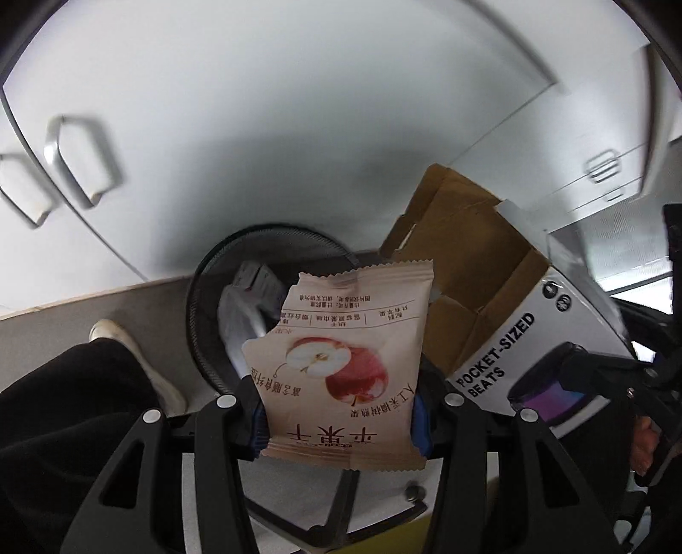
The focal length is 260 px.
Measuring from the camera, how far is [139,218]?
20.7 cm

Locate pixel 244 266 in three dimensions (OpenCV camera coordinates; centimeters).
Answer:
(-13.5, -2.5, 35.5)

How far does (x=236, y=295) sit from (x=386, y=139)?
1.005 ft

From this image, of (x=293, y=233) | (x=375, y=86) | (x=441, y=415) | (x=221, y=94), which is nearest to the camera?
(x=441, y=415)

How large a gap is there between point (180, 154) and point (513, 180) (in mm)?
464

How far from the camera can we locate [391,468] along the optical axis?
0.07 m

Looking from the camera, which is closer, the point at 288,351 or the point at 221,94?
the point at 288,351

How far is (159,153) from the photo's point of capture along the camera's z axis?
0.14 m

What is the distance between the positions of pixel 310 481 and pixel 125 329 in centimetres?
52.9

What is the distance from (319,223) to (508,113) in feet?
0.94

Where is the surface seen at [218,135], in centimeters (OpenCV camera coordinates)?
(-8.7, -10.5, 15.0)

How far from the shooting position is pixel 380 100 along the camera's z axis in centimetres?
15.7

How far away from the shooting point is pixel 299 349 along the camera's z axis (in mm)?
89

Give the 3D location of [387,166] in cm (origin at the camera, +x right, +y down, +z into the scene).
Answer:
(5.0, -12.4, 25.8)

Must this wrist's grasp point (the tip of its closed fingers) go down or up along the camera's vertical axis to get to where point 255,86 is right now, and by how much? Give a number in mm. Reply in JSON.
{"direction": "up", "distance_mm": 153}

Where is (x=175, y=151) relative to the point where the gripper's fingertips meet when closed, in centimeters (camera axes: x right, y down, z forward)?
(-12.1, -13.2, 1.7)

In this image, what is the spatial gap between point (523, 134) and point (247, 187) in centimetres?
31.2

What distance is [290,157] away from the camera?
0.20 metres

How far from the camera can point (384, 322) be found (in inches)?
3.60

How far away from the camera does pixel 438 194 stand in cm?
15.3

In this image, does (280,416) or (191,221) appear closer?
(280,416)

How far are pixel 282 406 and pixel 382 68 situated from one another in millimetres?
190

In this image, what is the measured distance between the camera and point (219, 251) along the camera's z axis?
27.1 cm

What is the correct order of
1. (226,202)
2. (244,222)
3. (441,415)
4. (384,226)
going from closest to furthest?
(441,415) < (226,202) < (244,222) < (384,226)

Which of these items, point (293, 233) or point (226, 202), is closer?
point (226, 202)

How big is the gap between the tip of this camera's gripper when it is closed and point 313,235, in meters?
0.27

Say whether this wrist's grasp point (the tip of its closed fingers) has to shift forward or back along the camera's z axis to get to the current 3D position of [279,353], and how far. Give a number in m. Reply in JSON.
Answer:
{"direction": "back", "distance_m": 0.043}
